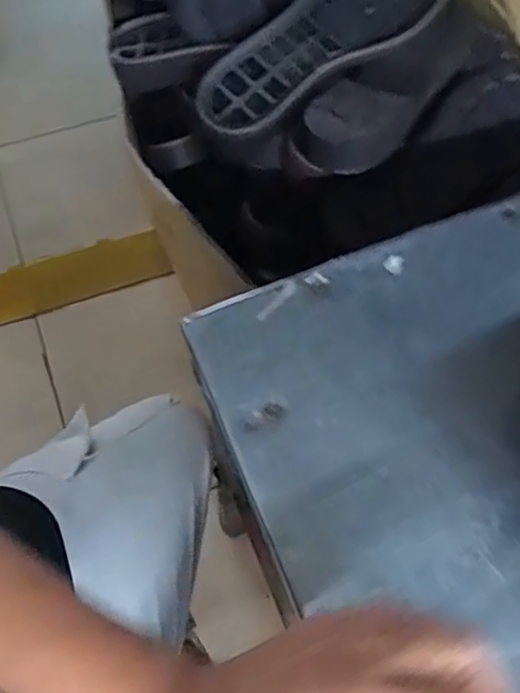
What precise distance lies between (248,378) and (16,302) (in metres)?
0.89

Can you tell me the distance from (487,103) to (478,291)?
0.29 meters

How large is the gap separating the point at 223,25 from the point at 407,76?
0.590ft

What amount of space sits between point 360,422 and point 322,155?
278mm

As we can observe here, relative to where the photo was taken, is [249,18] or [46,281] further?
[46,281]

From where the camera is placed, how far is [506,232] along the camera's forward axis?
0.38 meters

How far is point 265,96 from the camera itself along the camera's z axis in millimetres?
531

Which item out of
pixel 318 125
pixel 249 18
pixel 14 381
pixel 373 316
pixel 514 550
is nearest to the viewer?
pixel 514 550

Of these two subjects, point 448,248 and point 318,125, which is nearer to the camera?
point 448,248

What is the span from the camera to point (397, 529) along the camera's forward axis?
311 millimetres

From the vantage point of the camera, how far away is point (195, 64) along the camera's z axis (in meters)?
0.60

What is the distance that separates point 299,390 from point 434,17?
424 millimetres

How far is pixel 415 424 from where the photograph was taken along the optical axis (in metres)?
0.33

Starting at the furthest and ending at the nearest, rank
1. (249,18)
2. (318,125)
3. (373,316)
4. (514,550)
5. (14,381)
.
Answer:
1. (14,381)
2. (249,18)
3. (318,125)
4. (373,316)
5. (514,550)

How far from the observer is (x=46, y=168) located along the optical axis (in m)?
1.26

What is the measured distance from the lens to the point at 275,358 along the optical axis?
33.9 centimetres

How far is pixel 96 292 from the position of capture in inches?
44.11

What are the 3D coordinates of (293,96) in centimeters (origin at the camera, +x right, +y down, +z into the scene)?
(2.9, -21.9, 53.7)

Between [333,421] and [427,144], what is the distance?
0.34 m

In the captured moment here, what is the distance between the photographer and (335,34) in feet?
1.92

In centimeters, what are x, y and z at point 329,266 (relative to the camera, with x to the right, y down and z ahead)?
(4.1, -4.8, 36.5)

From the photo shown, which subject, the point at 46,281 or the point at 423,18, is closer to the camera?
the point at 423,18

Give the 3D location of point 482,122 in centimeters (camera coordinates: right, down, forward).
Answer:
(20.4, -20.6, 56.6)
